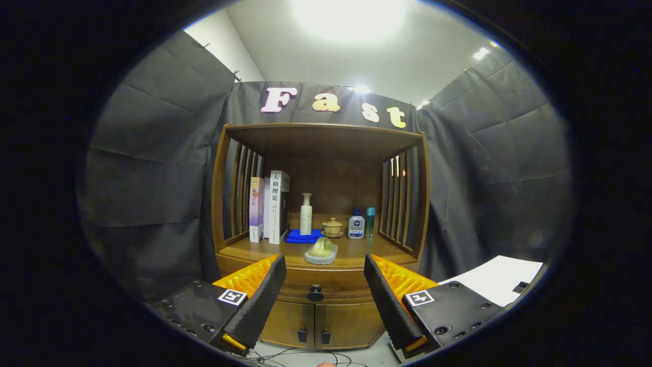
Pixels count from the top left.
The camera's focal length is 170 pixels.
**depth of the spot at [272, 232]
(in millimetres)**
501 mm.

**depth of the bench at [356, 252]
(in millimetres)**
468 mm.

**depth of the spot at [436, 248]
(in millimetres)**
926 mm.

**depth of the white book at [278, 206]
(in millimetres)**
505 mm.

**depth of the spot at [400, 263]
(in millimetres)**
374 mm.

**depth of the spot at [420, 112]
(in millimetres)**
1309 mm.

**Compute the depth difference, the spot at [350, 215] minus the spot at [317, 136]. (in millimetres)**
275 mm.

